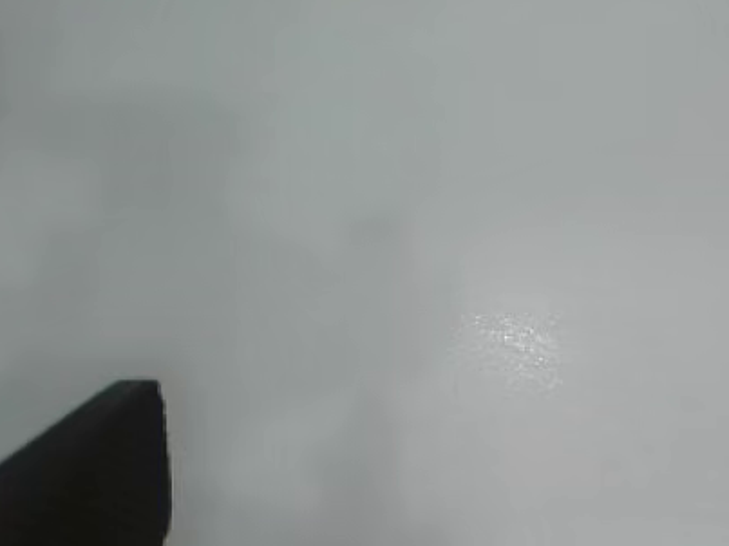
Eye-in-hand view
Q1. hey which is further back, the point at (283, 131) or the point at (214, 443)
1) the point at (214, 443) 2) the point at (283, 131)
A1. 2) the point at (283, 131)

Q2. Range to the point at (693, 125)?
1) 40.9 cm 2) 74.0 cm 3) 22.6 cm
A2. 1) 40.9 cm

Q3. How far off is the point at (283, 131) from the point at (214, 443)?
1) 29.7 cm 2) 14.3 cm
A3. 2) 14.3 cm

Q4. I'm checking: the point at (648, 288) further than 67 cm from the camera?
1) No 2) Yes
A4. 1) No

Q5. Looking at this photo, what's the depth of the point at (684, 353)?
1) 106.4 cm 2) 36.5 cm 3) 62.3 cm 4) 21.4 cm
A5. 2) 36.5 cm

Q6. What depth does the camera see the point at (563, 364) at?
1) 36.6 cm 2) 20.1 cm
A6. 1) 36.6 cm

